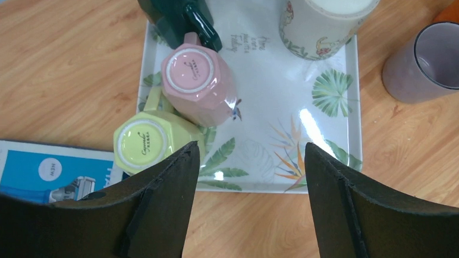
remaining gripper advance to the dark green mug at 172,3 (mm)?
roughly 200 millimeters

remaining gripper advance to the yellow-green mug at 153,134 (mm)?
roughly 62 millimeters

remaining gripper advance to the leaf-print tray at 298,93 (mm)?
roughly 182 millimeters

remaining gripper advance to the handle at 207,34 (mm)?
roughly 203 millimeters

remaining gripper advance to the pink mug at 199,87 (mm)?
roughly 103 millimeters

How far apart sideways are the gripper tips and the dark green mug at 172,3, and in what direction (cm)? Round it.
left 9 centimeters

